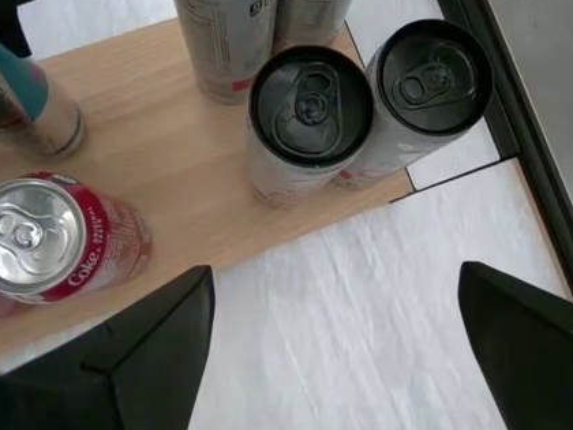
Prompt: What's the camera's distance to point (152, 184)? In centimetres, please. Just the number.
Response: 33

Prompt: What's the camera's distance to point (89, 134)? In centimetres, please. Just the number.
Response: 33

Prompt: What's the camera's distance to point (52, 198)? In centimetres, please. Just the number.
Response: 21

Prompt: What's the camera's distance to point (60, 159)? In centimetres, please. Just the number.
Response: 33

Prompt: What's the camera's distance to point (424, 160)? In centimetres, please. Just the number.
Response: 40

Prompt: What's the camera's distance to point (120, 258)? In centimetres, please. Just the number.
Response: 24

